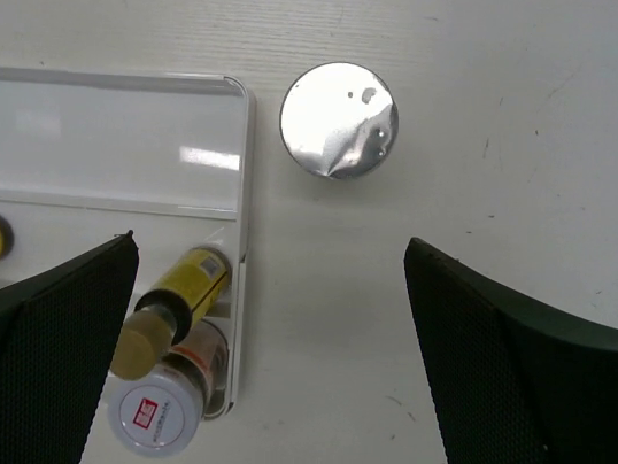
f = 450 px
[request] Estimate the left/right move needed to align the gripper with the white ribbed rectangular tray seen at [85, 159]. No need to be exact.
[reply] 16 centimetres to the left
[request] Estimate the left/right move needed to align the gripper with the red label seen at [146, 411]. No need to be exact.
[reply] 9 centimetres to the left
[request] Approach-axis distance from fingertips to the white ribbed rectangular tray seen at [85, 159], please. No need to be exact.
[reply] 18 centimetres
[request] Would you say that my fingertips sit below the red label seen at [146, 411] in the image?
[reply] no
